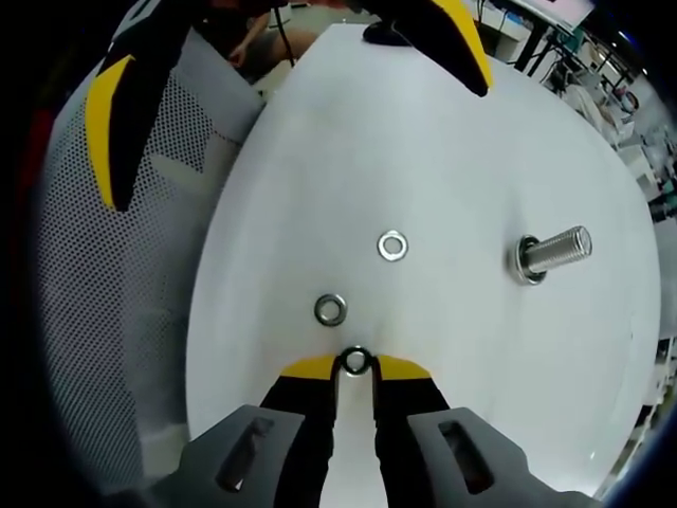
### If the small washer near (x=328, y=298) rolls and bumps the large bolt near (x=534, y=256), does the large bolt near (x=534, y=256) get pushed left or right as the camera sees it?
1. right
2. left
1.

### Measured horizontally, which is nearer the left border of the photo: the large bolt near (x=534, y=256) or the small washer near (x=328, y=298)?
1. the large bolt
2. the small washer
2.

